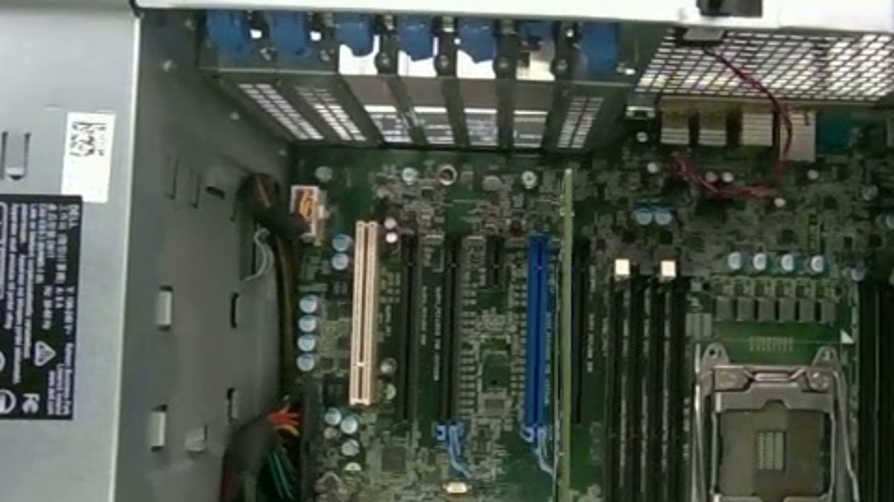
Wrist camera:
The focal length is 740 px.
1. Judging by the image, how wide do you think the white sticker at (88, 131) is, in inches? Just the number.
0.5
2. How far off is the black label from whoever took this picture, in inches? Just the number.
8.2
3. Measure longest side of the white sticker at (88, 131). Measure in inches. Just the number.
1.0
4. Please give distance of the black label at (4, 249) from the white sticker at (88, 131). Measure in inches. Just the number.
1.6
